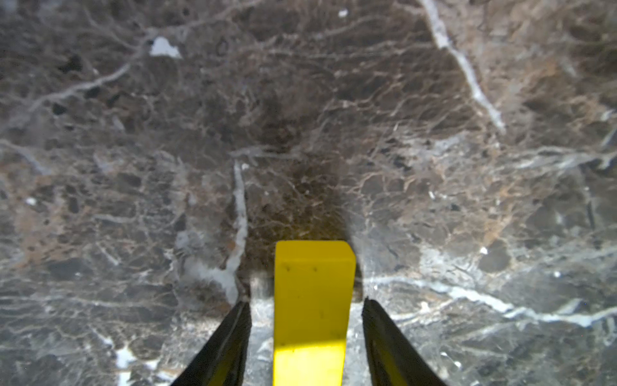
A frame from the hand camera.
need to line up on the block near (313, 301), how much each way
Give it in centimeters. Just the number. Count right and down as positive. (0.4, -1.7)
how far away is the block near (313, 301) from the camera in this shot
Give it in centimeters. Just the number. 8.0
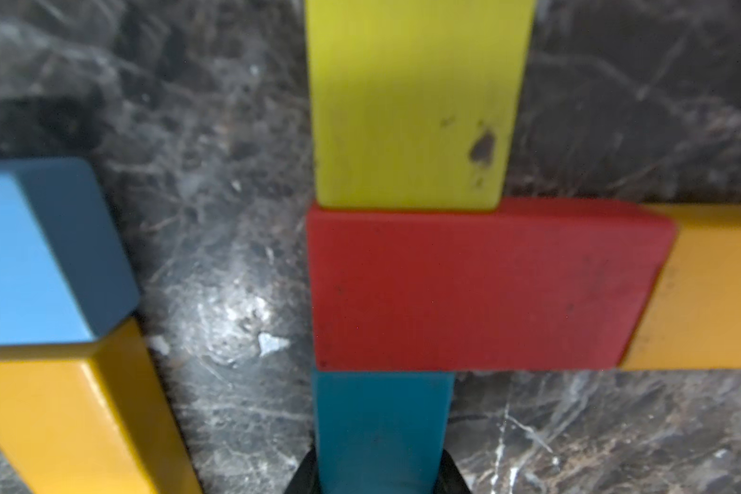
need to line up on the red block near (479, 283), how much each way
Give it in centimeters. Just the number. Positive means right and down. (1.8, -6.2)
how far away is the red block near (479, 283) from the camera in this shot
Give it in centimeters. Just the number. 5.6
